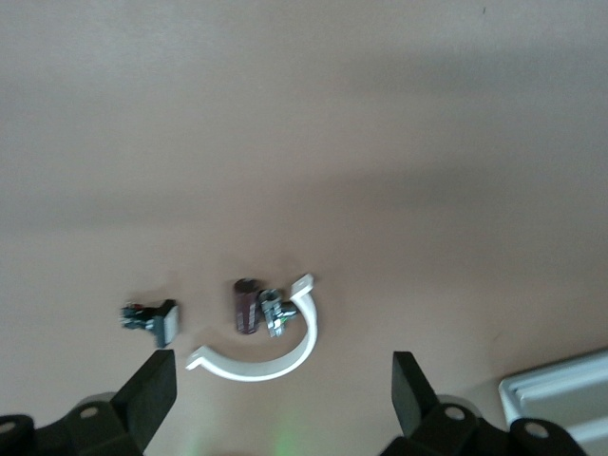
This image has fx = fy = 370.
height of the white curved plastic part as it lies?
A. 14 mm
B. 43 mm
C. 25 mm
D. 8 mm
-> C
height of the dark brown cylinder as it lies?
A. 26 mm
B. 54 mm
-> A
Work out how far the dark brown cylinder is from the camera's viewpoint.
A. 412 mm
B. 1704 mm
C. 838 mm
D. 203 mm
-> A
